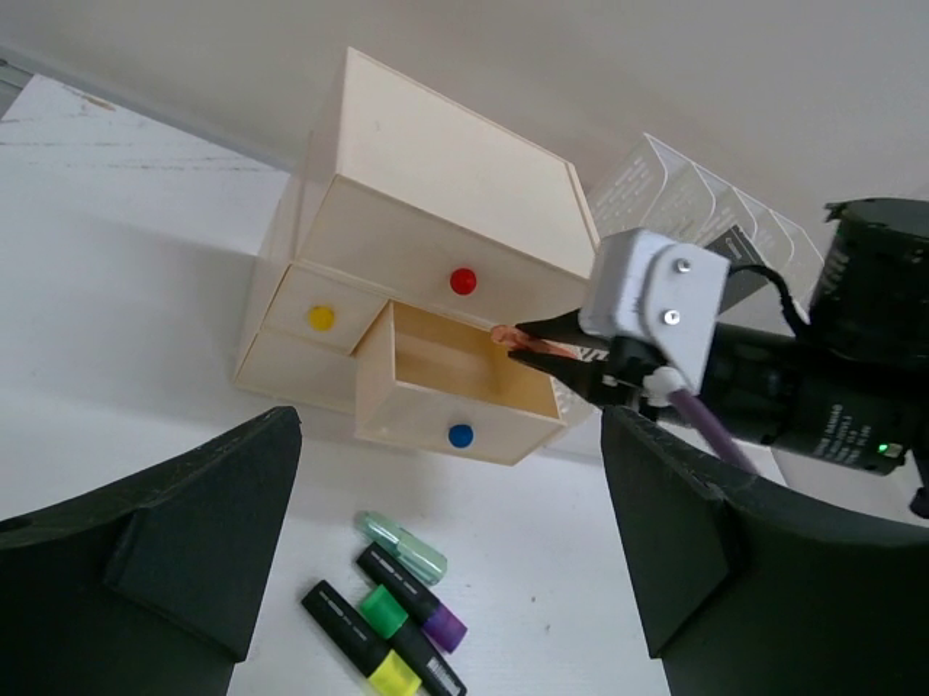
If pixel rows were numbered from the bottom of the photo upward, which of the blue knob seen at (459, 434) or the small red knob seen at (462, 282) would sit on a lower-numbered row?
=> the blue knob
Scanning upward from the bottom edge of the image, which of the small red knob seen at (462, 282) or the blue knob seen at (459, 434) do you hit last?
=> the small red knob
